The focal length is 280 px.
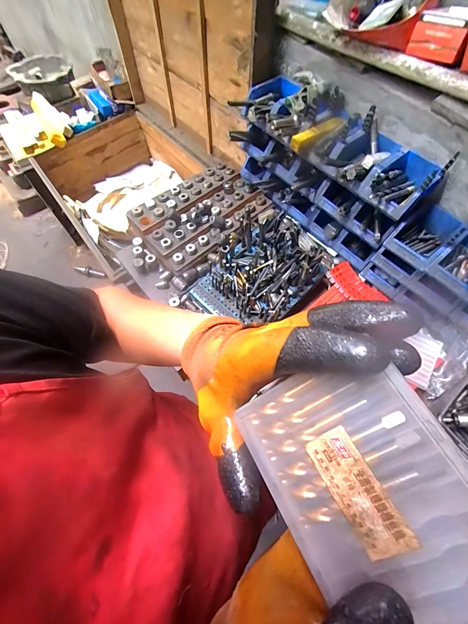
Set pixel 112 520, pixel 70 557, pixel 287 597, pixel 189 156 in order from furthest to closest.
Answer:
pixel 189 156
pixel 112 520
pixel 70 557
pixel 287 597

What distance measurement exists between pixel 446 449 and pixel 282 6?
949mm

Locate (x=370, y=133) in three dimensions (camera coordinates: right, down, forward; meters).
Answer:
(0.324, -0.423, 0.657)

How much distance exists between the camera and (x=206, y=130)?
3.717ft

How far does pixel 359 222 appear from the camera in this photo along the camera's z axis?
71.2cm

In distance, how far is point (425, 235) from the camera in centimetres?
68.0

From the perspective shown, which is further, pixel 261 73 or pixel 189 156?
pixel 189 156

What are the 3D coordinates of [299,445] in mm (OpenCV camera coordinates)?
(39, 79, 163)

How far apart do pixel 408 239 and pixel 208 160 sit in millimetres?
935

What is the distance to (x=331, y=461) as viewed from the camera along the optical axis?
0.15m

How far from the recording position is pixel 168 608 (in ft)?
0.73

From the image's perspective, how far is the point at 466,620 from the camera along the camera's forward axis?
119 millimetres

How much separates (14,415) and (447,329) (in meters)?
0.79

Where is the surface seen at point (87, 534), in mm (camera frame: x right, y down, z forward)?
(-107, 163, 203)

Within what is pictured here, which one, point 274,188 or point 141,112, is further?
point 141,112

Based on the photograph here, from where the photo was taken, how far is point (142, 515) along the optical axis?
0.809 ft

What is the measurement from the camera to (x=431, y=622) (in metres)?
0.12

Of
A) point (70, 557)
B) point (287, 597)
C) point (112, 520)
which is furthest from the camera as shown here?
point (112, 520)

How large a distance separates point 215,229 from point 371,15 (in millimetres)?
574

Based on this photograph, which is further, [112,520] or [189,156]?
[189,156]

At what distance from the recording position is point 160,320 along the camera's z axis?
30.3cm

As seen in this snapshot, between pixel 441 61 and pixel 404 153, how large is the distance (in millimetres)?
156

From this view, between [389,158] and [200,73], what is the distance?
2.872 ft
